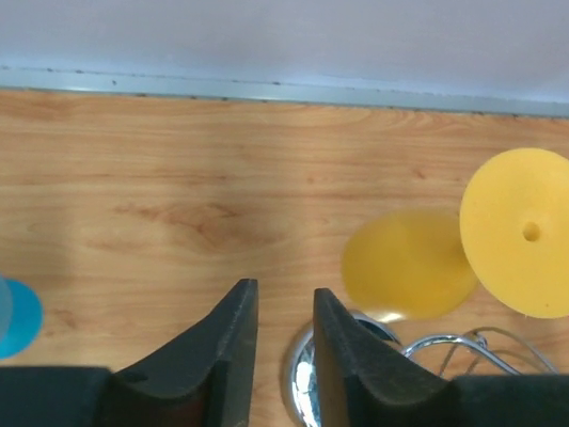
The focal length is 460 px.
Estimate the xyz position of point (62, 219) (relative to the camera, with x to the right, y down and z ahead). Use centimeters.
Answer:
(-22.4, 0.6, 46.3)

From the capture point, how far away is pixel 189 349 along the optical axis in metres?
0.088

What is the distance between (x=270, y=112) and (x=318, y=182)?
101 millimetres

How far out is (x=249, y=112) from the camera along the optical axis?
0.549 m

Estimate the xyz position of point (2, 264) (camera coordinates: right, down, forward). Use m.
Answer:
(-0.271, 0.049, 0.438)

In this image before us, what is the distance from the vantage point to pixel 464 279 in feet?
0.851

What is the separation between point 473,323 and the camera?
0.558 m

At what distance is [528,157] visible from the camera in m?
0.204

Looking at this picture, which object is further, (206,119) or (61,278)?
(206,119)

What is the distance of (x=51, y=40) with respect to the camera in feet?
1.537

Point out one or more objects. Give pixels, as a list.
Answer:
- yellow glass [535, 231]

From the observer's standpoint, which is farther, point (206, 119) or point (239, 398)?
point (206, 119)

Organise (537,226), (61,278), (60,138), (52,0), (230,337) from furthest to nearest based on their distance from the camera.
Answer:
(60,138) > (61,278) > (52,0) > (537,226) > (230,337)

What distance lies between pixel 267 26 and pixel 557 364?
53.9 centimetres

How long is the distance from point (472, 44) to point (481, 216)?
1.392 feet

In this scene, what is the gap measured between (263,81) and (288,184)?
0.452 feet

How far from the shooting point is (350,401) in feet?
0.222

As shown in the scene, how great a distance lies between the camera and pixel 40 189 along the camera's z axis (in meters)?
0.465
